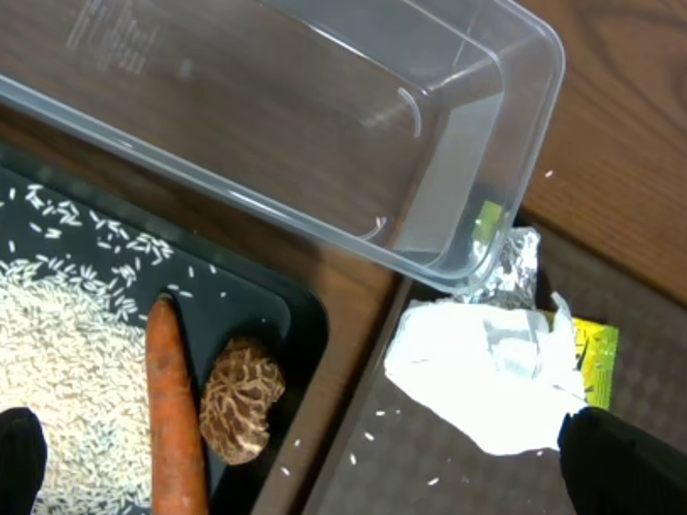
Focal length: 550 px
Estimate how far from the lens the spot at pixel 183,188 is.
291 millimetres
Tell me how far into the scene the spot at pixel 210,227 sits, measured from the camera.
297 millimetres
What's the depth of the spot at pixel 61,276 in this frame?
269 millimetres
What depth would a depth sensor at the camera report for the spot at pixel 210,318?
295 millimetres
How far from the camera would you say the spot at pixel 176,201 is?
290 millimetres
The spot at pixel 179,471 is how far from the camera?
270 millimetres
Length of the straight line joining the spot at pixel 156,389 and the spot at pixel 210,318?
46 millimetres
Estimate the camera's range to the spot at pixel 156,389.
271 millimetres
